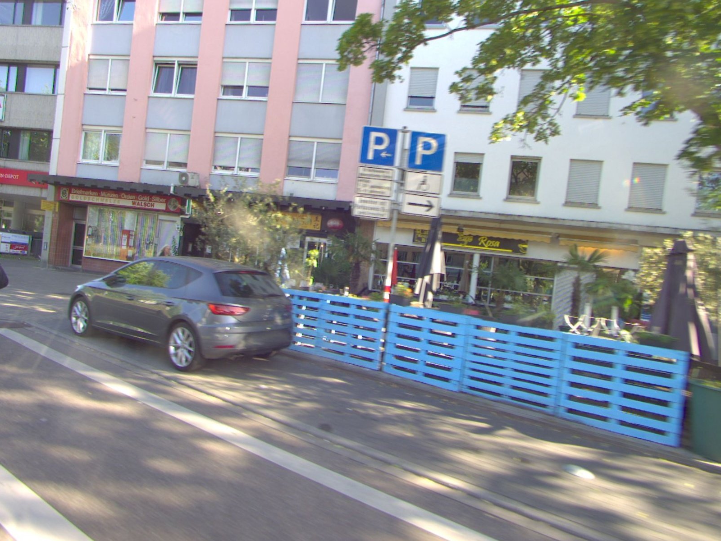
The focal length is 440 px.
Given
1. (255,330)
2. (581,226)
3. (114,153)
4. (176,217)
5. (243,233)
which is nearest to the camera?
(255,330)

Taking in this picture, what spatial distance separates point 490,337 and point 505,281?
6.87 metres

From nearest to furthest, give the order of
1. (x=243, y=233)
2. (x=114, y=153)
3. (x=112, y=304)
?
1. (x=112, y=304)
2. (x=243, y=233)
3. (x=114, y=153)

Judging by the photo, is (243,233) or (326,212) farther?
(326,212)

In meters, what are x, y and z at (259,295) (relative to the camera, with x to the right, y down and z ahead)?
(-1.38, 0.34, 6.06)

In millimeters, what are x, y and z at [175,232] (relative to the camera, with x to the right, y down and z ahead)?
(-7783, -1536, 18498)

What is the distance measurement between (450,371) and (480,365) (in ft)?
1.49

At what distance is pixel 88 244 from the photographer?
19.2 metres

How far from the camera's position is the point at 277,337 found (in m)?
6.19

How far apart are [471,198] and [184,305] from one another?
12443 mm

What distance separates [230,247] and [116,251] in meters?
12.6

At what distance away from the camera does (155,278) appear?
20.4ft

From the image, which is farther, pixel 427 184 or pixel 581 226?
pixel 581 226

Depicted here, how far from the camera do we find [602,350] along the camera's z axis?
219 inches

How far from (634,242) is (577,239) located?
70.1 inches

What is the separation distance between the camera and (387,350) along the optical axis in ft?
22.0

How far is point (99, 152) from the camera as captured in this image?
19463 millimetres

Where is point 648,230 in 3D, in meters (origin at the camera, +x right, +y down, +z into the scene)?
(8.76, -1.17, 13.87)

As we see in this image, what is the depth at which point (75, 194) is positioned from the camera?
1913cm

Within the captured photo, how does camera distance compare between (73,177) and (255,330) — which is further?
(73,177)

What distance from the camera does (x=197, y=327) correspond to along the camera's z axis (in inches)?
219

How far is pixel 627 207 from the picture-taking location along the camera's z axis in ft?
49.9

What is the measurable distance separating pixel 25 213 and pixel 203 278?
119ft
